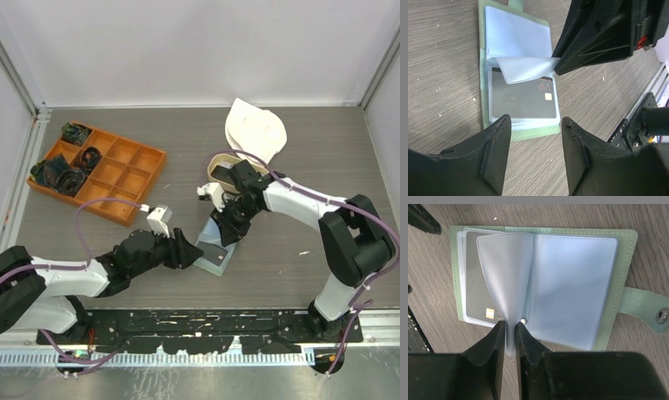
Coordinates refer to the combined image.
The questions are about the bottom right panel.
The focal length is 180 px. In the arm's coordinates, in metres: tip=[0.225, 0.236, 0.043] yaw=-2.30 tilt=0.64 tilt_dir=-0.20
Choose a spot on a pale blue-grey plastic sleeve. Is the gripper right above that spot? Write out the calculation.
Pale blue-grey plastic sleeve: at (507, 273)
Where the gripper would land: (509, 325)
Gap right in the picture: about -0.002 m
Gap up in the picture: about 0.044 m
Picture right, in the arm's axes = (cos(yaw), sin(yaw)) = (cos(-2.30), sin(-2.30)) = (-0.666, -0.746)
Picture up, in the arm's axes = (-sin(yaw), cos(yaw)) = (0.746, -0.666)
Move = gap right * picture right + gap up * picture up = -0.002 * (-0.666, -0.746) + 0.044 * (0.746, -0.666) = (0.034, -0.028) m
Target = tip + move = (0.225, 0.236) + (0.034, -0.028) = (0.259, 0.208) m
Distance to move = sqrt(0.034^2 + (-0.028)^2) = 0.044 m
Lined up (within 0.02 m)? 0.044 >= 0.02, so no
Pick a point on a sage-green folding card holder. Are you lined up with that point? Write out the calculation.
Sage-green folding card holder: at (576, 285)
Where the gripper would land: (509, 325)
Gap right in the picture: about 0.049 m
Gap up in the picture: about 0.033 m
Picture right, in the arm's axes = (cos(yaw), sin(yaw)) = (cos(-2.30), sin(-2.30)) = (-0.666, -0.746)
Picture up, in the arm's axes = (-sin(yaw), cos(yaw)) = (0.746, -0.666)
Move = gap right * picture right + gap up * picture up = 0.049 * (-0.666, -0.746) + 0.033 * (0.746, -0.666) = (-0.008, -0.059) m
Target = tip + move = (0.225, 0.236) + (-0.008, -0.059) = (0.217, 0.177) m
Distance to move = sqrt((-0.008)^2 + (-0.059)^2) = 0.060 m
Lined up (within 0.02 m)? 0.060 >= 0.02, so no
